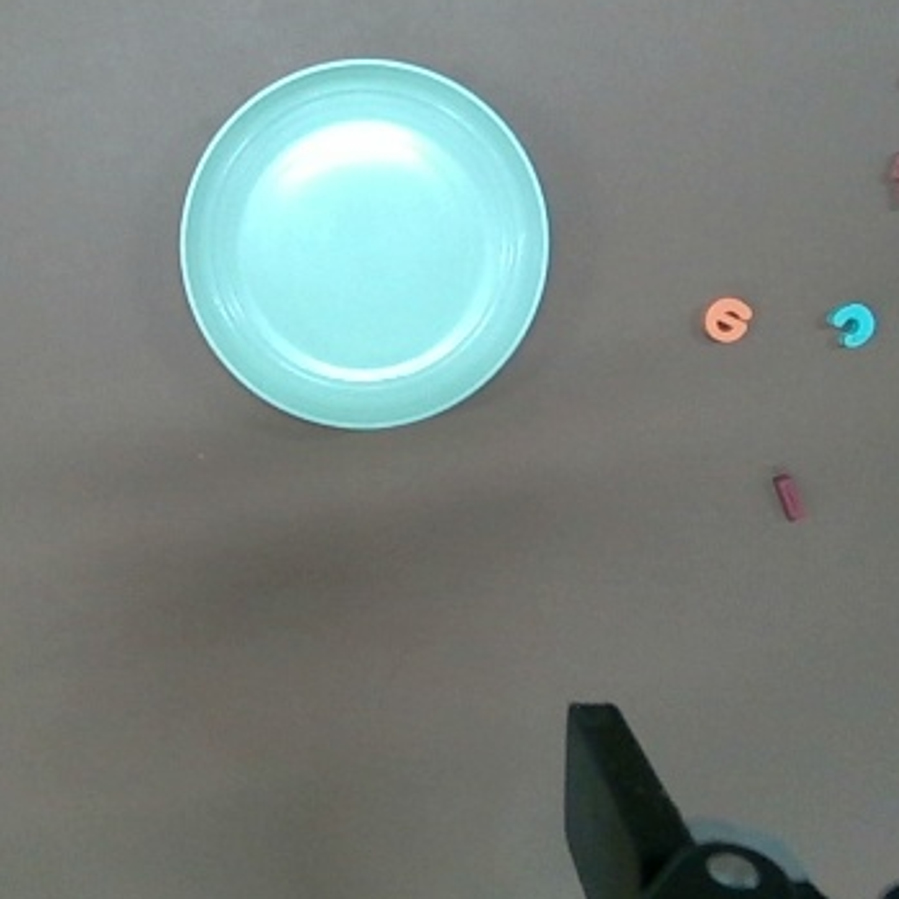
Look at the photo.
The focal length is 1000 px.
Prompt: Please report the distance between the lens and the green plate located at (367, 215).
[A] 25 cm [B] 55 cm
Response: B

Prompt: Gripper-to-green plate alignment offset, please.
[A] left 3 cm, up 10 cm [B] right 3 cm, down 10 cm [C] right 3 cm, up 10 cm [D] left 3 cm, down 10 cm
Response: C

